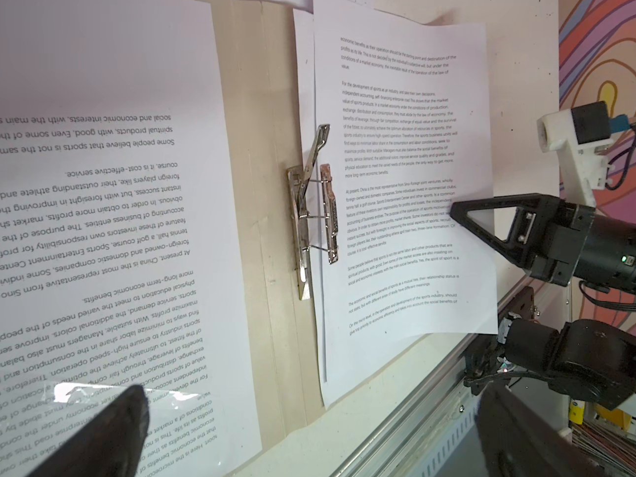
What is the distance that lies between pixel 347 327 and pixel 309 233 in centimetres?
9.6

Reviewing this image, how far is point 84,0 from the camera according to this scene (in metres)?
0.159

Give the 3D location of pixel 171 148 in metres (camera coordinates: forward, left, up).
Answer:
(0.194, 0.088, 0.051)

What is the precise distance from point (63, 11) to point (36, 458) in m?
0.215

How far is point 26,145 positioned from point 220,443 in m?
0.212

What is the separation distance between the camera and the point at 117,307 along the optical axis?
0.189 m

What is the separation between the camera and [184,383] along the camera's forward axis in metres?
0.220

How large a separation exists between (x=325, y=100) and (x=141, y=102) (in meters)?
0.134

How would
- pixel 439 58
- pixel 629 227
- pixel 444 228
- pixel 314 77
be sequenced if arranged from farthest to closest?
pixel 444 228 > pixel 439 58 > pixel 629 227 > pixel 314 77

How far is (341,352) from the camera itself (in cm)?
30.7

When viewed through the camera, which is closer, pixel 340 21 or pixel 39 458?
pixel 39 458

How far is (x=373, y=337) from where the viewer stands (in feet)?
1.087

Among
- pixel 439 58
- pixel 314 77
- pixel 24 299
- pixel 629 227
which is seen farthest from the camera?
pixel 439 58

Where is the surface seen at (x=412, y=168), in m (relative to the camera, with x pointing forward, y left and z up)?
(0.336, -0.095, 0.067)

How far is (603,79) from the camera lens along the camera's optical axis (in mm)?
560

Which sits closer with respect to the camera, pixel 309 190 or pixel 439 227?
pixel 309 190

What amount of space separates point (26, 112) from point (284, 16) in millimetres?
165

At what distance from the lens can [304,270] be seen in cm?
26.8

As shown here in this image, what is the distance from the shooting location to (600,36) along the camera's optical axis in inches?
21.39

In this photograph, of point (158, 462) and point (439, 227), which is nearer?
point (158, 462)

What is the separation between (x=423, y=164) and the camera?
346 mm

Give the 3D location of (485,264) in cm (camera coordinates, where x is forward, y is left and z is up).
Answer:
(42.8, -21.2, -2.9)

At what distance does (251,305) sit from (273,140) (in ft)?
0.369
